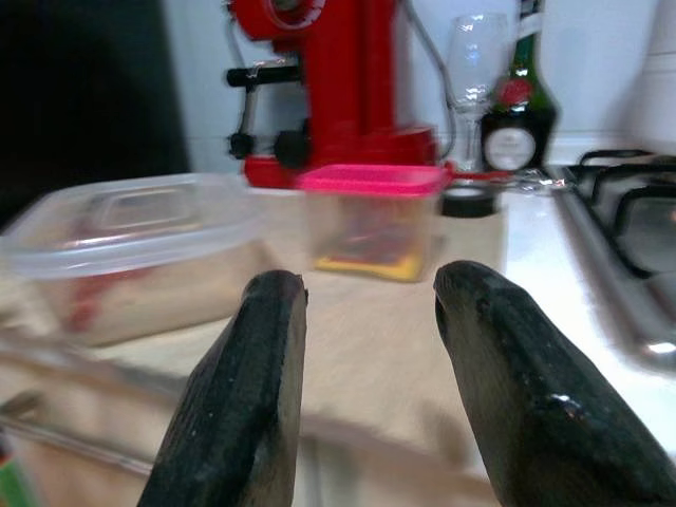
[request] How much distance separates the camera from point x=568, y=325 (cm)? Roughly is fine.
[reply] around 22 cm
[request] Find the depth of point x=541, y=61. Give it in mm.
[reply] around 600 mm
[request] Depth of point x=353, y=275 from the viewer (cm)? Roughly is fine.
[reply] around 28 cm
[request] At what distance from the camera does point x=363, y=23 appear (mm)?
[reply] around 498 mm
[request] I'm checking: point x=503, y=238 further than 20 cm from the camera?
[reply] yes
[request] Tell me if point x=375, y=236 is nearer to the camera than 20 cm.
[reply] no
